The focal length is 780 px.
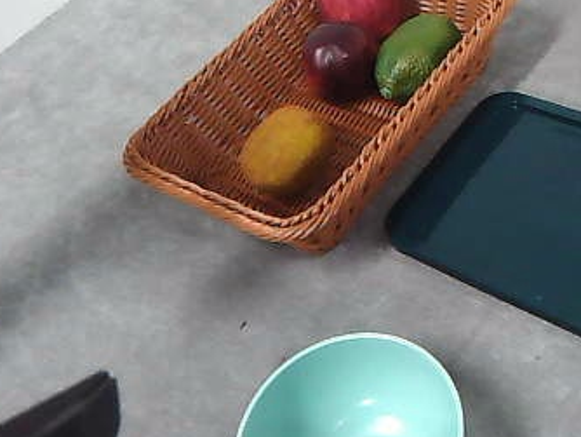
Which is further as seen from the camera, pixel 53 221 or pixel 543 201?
pixel 53 221

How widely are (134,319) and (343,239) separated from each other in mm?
154

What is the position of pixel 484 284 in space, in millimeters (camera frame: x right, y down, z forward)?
(120, 42, 478)

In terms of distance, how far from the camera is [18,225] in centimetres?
67.0

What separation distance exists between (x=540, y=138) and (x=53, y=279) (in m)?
0.374

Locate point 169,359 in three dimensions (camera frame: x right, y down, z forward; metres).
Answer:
(-0.078, 0.092, 0.533)

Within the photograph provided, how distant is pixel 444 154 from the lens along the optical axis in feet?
1.848

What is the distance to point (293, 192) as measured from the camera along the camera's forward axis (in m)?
0.566

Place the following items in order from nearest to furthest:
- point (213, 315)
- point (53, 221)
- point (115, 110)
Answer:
1. point (213, 315)
2. point (53, 221)
3. point (115, 110)

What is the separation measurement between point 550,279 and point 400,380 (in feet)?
0.388

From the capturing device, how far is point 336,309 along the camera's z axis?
51.5 centimetres

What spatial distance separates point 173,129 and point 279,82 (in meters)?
0.100

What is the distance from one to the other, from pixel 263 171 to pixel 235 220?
56mm

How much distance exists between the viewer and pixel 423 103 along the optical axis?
522mm

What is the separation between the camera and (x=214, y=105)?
2.037 ft

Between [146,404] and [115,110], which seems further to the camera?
[115,110]

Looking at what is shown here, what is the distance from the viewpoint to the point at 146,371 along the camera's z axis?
0.533 meters

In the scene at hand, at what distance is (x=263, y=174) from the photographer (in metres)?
0.556

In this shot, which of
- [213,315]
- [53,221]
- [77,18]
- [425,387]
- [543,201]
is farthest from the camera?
[77,18]

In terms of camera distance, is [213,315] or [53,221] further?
[53,221]

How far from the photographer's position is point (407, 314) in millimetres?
493

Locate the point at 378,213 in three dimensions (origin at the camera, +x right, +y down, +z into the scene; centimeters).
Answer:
(6.2, -0.4, 55.4)

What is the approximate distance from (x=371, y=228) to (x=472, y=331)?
0.368 ft
